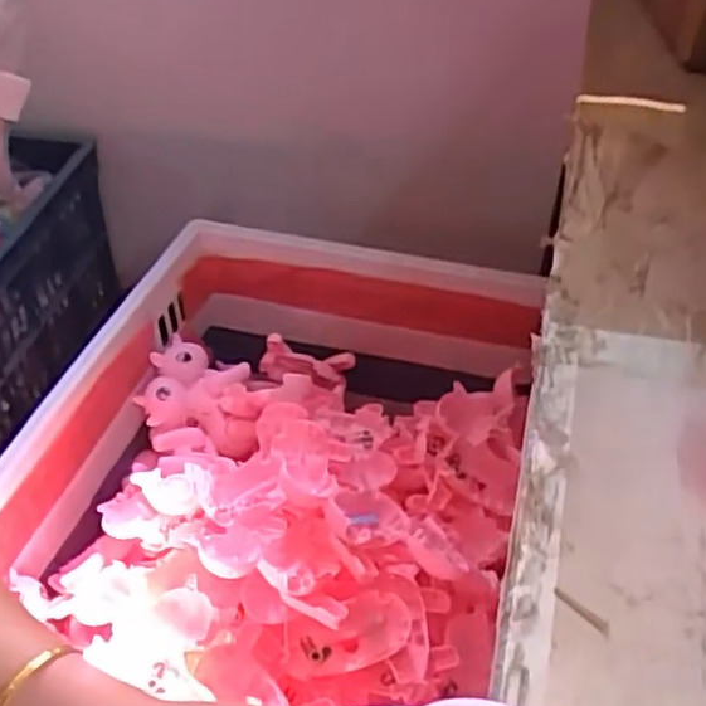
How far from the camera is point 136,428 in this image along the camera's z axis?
108.3 cm

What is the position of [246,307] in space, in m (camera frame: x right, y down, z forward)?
(-0.162, -0.063, 1.229)

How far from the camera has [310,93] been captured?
4.472 feet

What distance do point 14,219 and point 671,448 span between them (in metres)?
1.033

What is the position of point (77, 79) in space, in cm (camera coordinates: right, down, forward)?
(-43.2, -41.8, 129.9)

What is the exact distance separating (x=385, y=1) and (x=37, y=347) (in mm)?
717

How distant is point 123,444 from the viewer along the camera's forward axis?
3.510ft

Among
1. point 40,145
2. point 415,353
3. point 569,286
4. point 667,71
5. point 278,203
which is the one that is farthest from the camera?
point 278,203

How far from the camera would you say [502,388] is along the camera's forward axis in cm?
108.7

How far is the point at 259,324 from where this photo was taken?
1245mm

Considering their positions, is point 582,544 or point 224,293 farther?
point 224,293

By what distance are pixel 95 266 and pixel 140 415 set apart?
1.582 feet

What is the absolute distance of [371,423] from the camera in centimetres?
103.0

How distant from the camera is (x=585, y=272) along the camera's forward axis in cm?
63.5

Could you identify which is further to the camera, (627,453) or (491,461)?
(491,461)

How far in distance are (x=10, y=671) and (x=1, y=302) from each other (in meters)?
0.969

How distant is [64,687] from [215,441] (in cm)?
78.6

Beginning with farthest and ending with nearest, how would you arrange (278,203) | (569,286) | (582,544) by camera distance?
1. (278,203)
2. (569,286)
3. (582,544)

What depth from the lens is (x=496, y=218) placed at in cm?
144.5

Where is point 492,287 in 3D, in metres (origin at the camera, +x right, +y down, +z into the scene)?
(0.175, -0.079, 1.112)

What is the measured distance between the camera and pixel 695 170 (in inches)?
28.55

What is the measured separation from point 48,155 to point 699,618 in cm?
121.6

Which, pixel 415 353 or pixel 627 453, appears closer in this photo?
pixel 627 453
